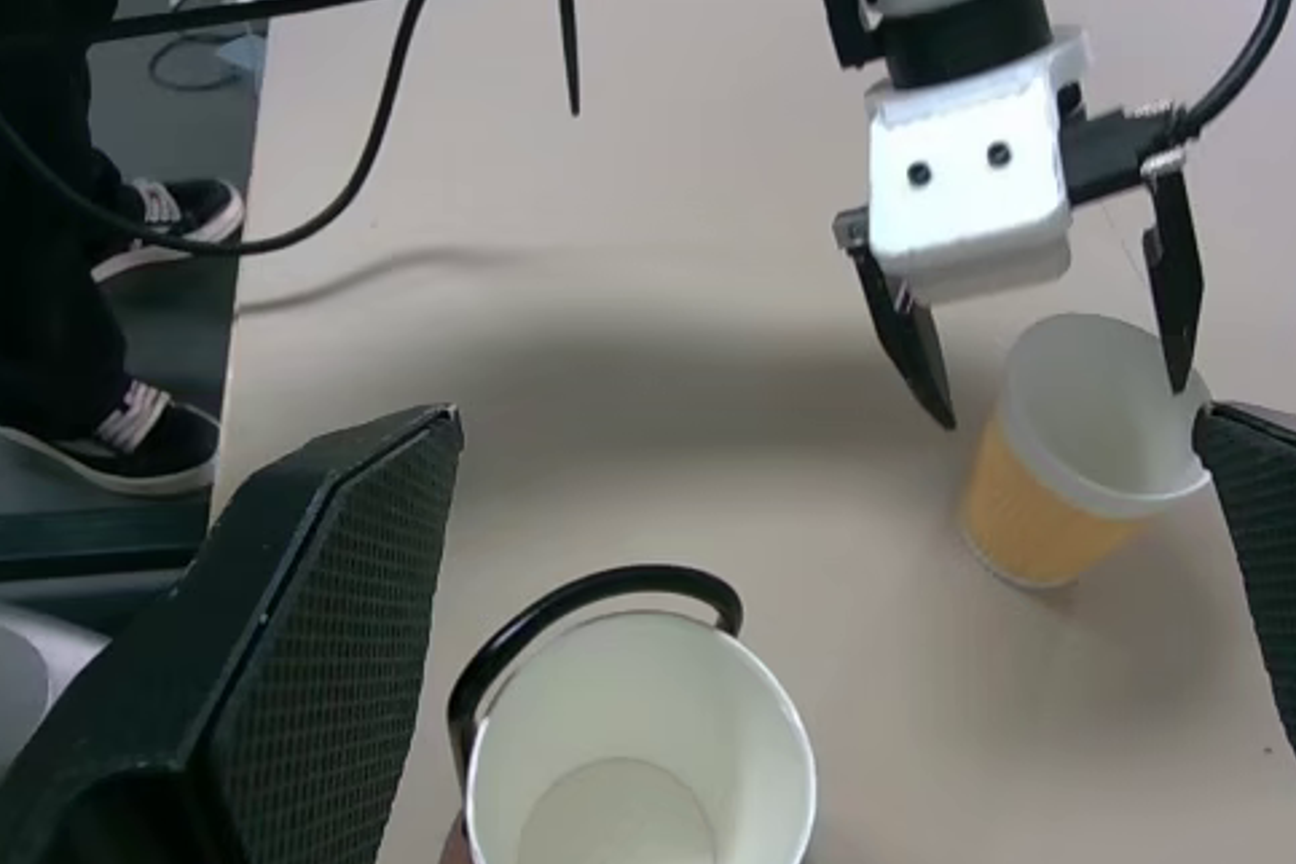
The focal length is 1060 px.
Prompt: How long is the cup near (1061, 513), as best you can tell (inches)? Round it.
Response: 4 in.

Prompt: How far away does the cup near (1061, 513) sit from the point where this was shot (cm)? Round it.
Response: 34 cm.

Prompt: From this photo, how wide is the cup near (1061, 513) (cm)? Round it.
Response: 7 cm.

